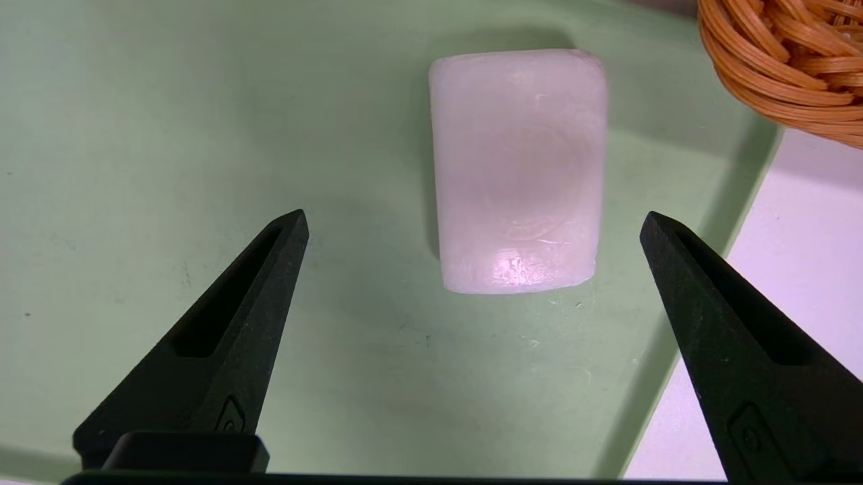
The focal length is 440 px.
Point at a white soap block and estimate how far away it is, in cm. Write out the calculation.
Position in the image: (517, 168)
Endpoints: (516, 51), (531, 292)
Span in the image = √((531 - 516)² + (292 - 51)²) = 241 px
Real span ≈ 8.5 cm
Distance = focal length · real span / span in the image = 440 · 8.5 / 241 = 15.5 cm
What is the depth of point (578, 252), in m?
0.16
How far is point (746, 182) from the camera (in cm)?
17.5
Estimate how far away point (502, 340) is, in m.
0.20
